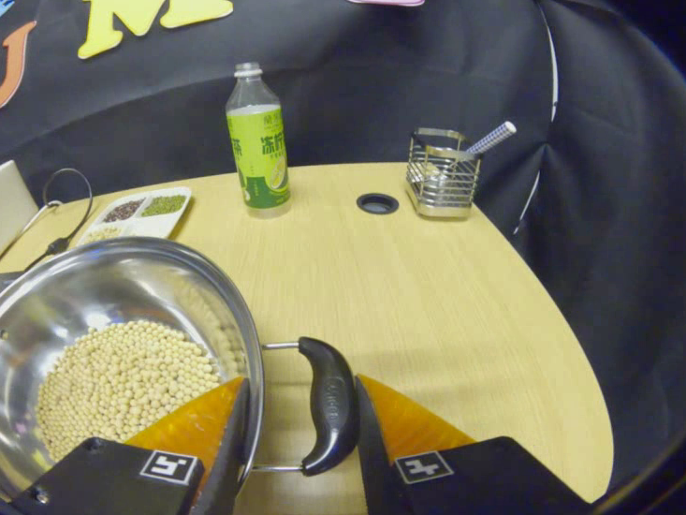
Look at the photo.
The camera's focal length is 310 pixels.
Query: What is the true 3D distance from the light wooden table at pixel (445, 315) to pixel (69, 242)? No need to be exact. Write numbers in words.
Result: Five hundred twenty-seven millimetres.
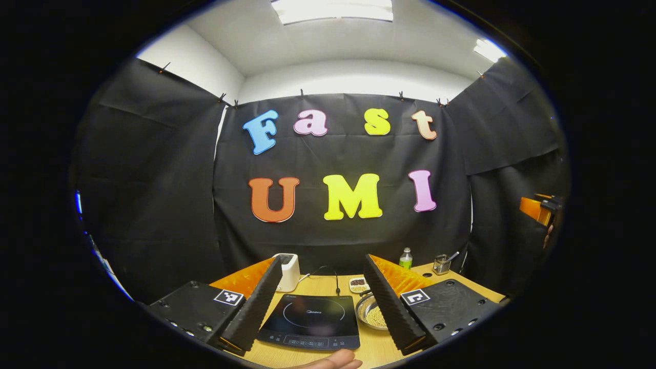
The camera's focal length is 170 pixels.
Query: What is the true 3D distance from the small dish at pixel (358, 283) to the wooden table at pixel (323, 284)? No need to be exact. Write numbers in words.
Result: One hundred sixty-six millimetres.
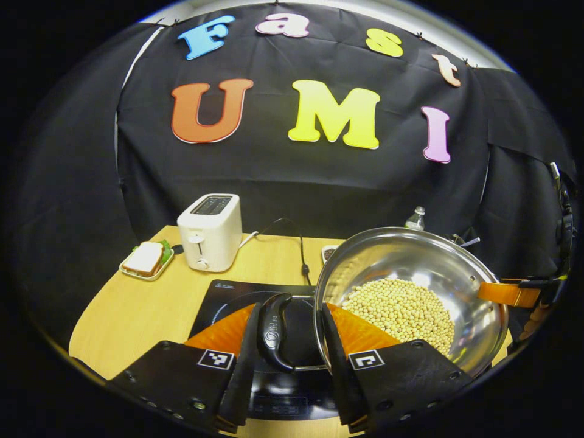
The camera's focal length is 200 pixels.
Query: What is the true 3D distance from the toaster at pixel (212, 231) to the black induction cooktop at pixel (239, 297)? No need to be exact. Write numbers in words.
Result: One hundred sixty-six millimetres.
